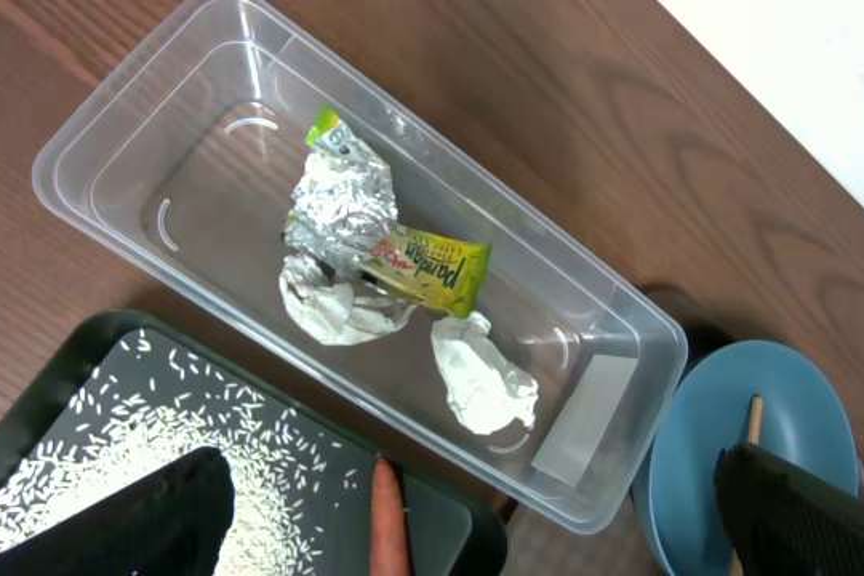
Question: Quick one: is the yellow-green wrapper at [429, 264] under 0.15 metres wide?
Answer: yep

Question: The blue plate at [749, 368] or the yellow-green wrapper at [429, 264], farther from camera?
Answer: the blue plate

